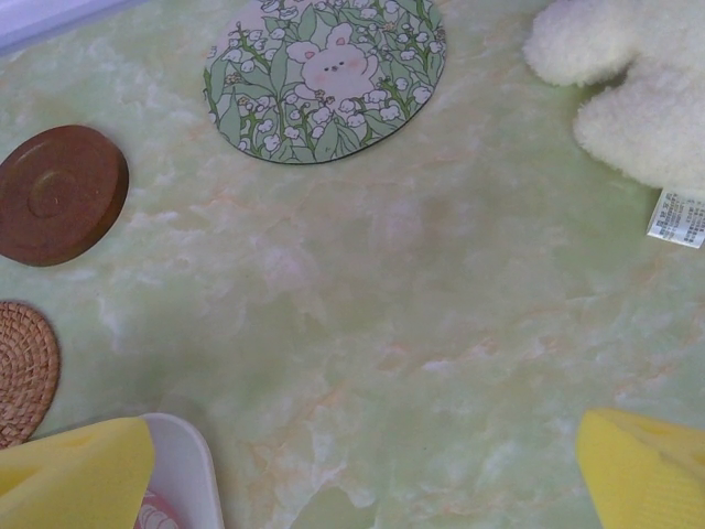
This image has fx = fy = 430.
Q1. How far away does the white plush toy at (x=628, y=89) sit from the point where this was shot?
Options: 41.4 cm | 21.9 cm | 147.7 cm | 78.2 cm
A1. 21.9 cm

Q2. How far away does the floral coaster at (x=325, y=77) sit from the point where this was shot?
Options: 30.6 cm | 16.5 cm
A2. 30.6 cm

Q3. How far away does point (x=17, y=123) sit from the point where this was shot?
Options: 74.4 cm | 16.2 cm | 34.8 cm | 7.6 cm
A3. 34.8 cm

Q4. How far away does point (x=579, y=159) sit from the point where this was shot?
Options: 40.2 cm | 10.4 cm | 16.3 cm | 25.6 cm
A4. 25.6 cm

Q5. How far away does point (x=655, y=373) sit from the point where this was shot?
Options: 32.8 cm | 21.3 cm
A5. 21.3 cm

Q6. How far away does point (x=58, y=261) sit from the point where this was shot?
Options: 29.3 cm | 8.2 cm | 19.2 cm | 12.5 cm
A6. 29.3 cm

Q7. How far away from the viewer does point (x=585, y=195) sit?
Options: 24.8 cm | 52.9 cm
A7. 24.8 cm

